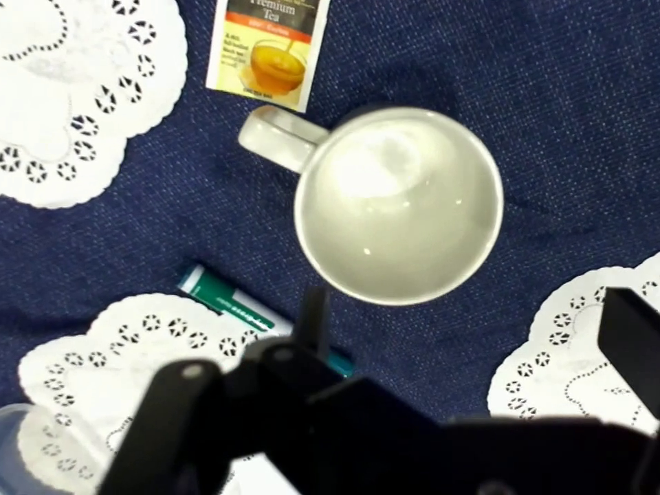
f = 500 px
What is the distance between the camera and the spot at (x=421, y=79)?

292 mm

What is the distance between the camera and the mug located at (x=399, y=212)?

302 mm

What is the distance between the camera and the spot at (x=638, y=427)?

400 mm

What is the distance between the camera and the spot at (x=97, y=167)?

311 mm

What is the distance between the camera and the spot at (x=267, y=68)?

288 mm

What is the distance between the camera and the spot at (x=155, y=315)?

348 mm

